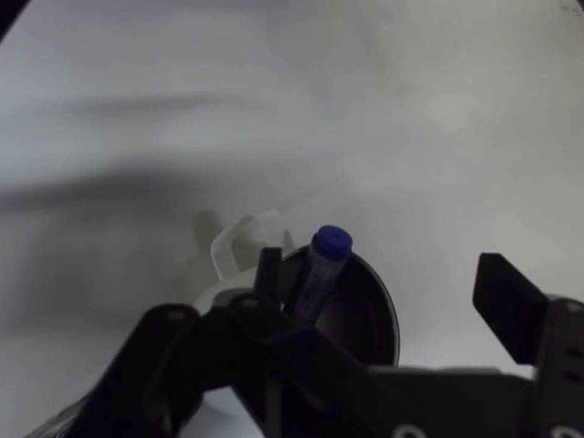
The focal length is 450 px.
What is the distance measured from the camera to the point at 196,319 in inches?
4.56

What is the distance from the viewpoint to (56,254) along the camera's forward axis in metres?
0.243

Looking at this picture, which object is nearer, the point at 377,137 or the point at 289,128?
the point at 289,128

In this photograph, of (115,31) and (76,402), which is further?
(115,31)

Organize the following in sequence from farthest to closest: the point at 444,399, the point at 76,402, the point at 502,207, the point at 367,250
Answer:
the point at 502,207
the point at 367,250
the point at 76,402
the point at 444,399

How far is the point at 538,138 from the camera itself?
0.593 metres

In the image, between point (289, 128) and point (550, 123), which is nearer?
point (289, 128)

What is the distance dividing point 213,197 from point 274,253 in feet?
0.523

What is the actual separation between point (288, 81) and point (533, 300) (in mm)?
291

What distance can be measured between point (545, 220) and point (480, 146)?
0.419 ft

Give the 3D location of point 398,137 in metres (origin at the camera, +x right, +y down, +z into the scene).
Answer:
(0.103, -0.079, 0.431)

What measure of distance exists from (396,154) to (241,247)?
0.681 ft

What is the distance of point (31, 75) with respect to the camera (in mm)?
262

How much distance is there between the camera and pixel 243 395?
0.385 feet

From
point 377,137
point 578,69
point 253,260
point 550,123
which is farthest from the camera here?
point 578,69

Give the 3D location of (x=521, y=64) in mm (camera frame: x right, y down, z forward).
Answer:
(327, -220, 631)

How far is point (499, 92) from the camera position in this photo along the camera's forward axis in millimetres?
572

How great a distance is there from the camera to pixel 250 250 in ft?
0.932

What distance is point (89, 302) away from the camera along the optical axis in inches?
9.62

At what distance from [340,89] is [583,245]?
1.321 feet

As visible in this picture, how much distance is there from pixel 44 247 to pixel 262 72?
8.22 inches

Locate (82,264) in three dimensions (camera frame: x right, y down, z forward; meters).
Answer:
(-0.115, 0.025, 0.248)

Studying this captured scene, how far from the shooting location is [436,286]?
1.306 feet
